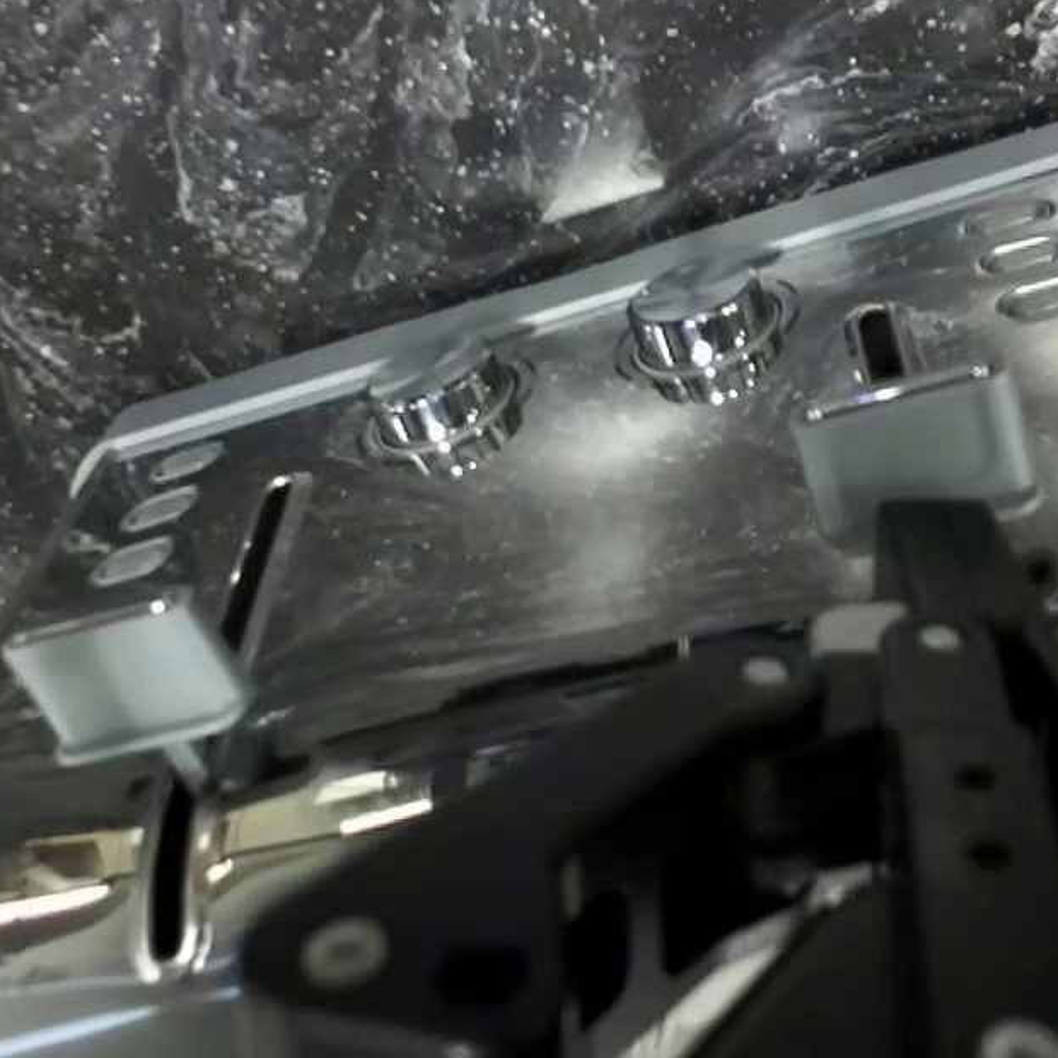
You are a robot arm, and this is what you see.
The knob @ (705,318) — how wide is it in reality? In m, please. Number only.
0.028
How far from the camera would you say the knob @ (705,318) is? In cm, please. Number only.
22.8
